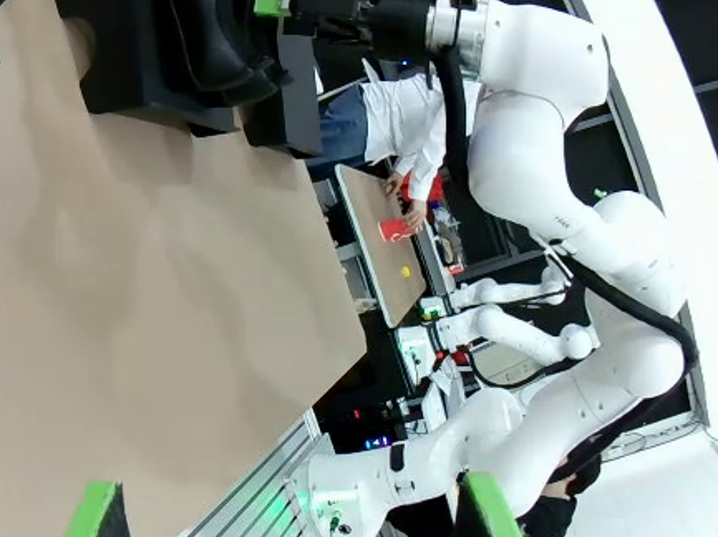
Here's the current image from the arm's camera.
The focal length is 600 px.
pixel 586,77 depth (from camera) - 526 mm
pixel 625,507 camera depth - 3308 mm
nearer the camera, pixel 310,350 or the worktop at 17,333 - the worktop at 17,333
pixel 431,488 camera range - 982 mm
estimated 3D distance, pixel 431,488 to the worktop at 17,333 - 794 mm
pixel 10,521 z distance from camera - 296 mm
